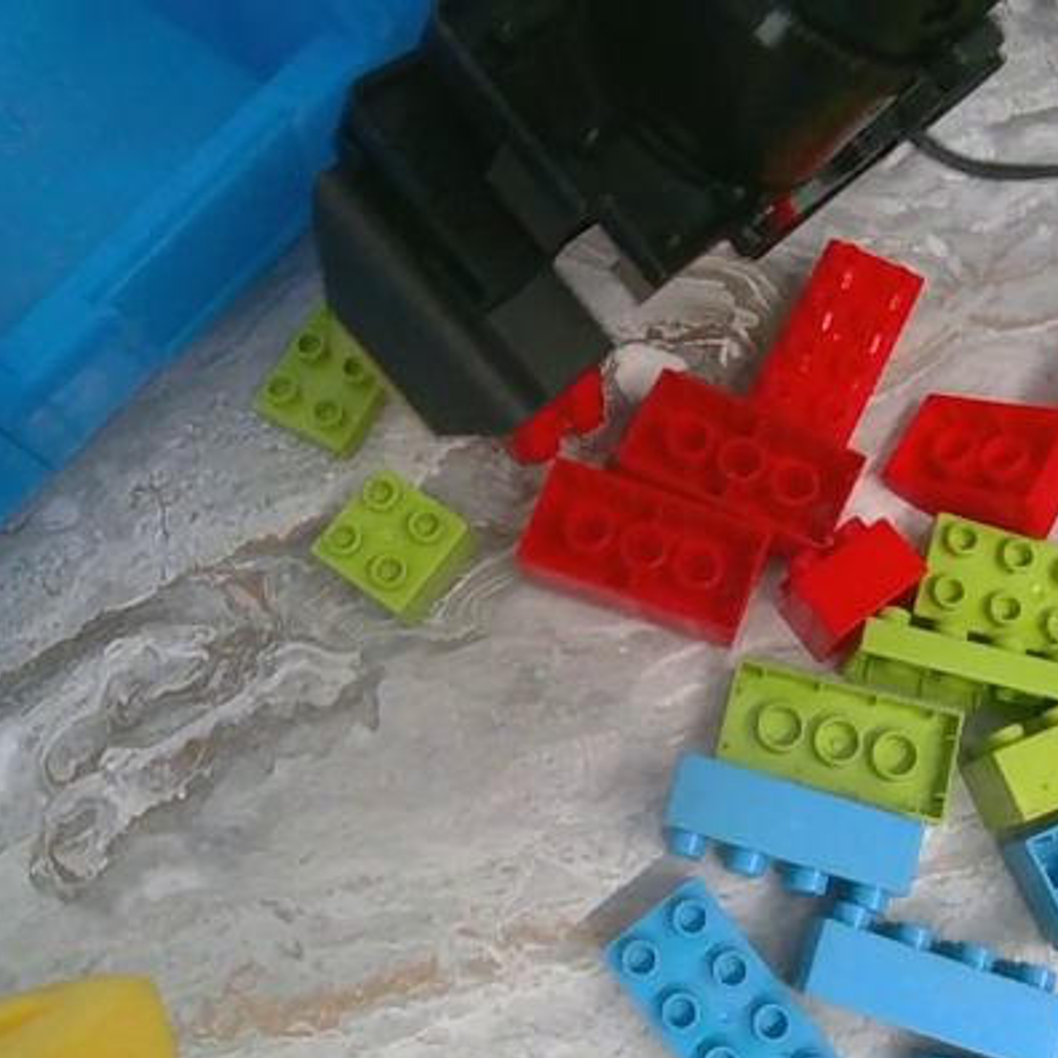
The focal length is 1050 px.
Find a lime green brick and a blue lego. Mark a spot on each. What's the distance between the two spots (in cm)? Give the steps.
Lime green brick: at (880, 749), depth ~ 28.9 cm
Blue lego: at (856, 848), depth ~ 25.9 cm
Offset across the image ~ 2.4 cm
Depth offset = 28.9 - 25.9 = 3.0 cm
Distance = sqrt(offset across the image**2 + depth offset**2) = sqrt(2.4**2 + 3.0**2) = 3.8 cm
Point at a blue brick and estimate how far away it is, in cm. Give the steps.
Pixel: (730, 1021)
Edges: (677, 1057), (777, 981)
Size in pixels = sqrt((777 - 677)**2 + (1057 - 981)**2) = 126 px
True size ~ 3.1 cm
Distance from the camera = focal length * true size / size in pixels = 1050 * 3.1 / 126 = 25.8 cm
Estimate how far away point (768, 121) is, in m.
0.181
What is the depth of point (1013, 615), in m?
0.285
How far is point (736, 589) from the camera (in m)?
0.287
